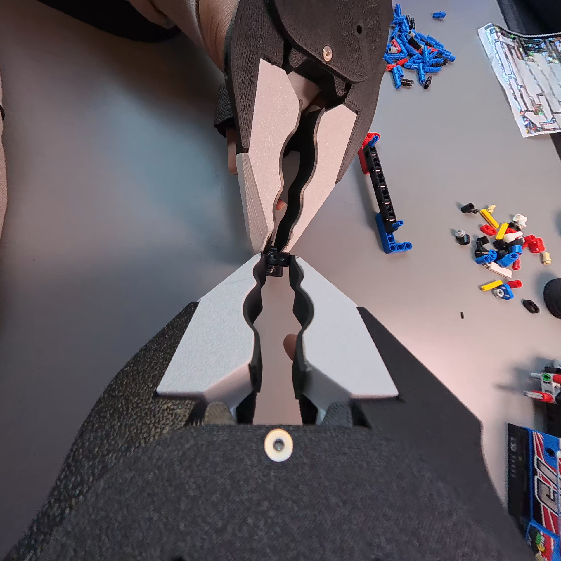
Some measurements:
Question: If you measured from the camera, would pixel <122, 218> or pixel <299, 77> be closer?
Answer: pixel <299, 77>

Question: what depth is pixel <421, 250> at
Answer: 0.221 m

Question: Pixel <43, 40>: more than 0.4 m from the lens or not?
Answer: no

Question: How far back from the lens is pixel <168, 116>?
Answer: 0.195 m

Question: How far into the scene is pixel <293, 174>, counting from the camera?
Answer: 0.171 m

